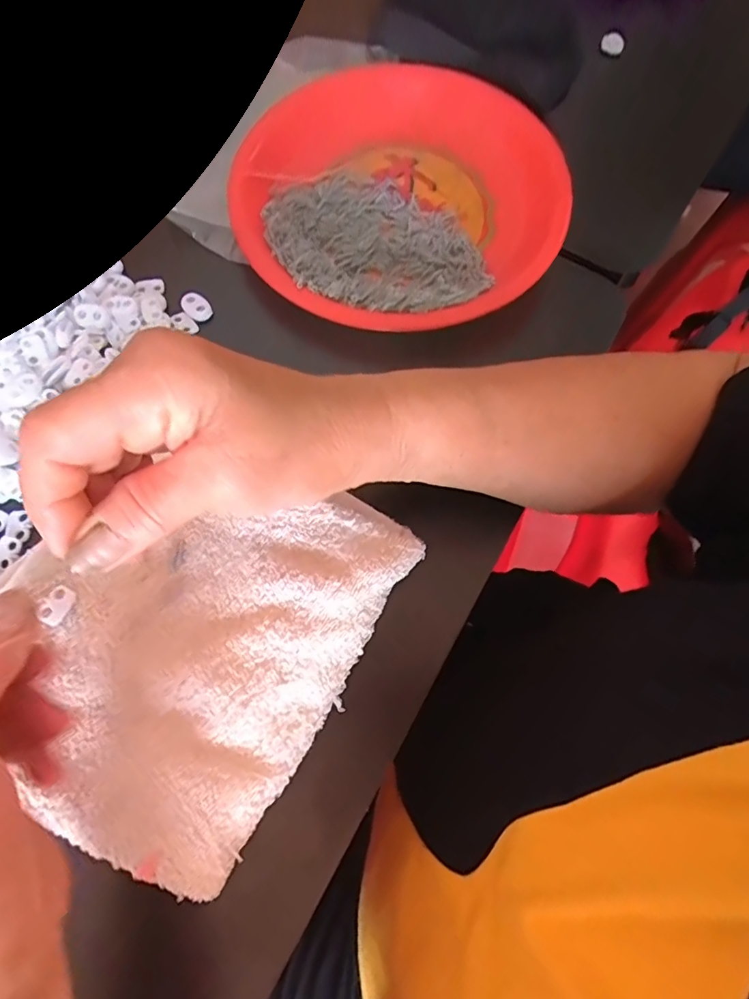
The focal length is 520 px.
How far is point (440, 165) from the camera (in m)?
0.341
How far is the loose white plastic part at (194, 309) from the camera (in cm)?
33.9
